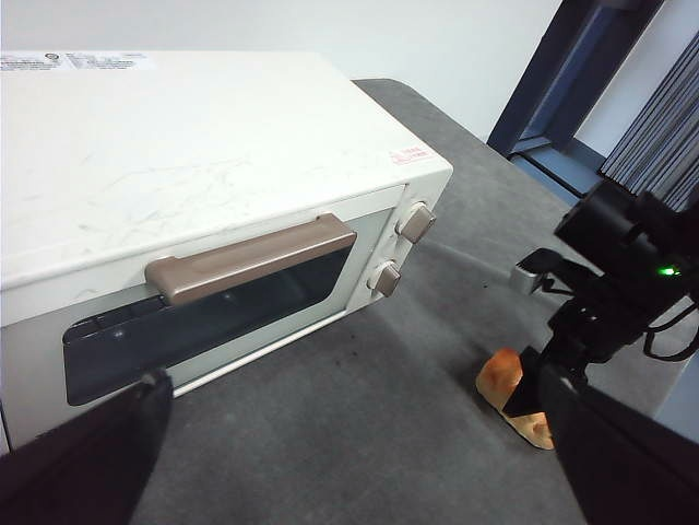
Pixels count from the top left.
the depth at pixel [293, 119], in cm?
Maybe 40.1 cm.
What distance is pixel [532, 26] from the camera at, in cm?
It's about 144.2 cm away.
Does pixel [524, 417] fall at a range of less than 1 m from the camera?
Yes.
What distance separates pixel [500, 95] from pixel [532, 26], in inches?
About 9.0 in, straight-line.
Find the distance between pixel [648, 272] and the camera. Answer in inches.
It's roughly 14.9 in from the lens.
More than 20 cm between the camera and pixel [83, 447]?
No.
